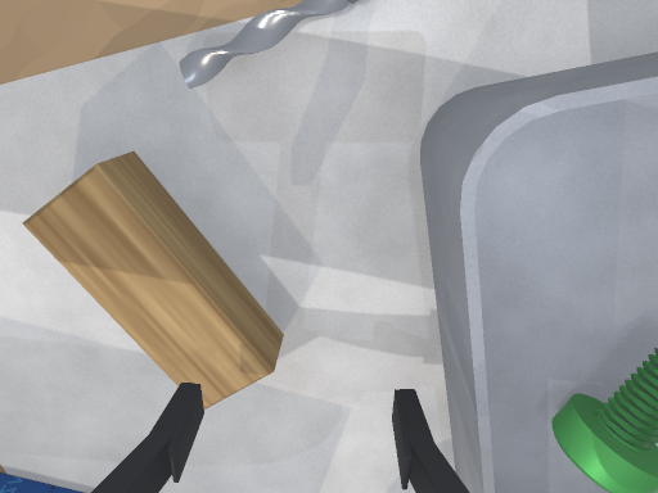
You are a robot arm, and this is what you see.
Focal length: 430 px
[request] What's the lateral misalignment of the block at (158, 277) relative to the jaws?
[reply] left by 4.7cm
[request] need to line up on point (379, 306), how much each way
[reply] right by 2.9cm, then up by 0.6cm
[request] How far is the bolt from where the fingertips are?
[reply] 11.7cm
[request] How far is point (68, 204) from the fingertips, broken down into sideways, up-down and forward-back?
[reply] left by 7.2cm, then up by 5.5cm, then forward by 2.5cm
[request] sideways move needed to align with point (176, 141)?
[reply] left by 4.5cm
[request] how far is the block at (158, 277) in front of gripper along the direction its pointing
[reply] 2.3cm
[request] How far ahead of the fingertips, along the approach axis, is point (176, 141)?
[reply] 5.1cm
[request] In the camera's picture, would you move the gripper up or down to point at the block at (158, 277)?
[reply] up
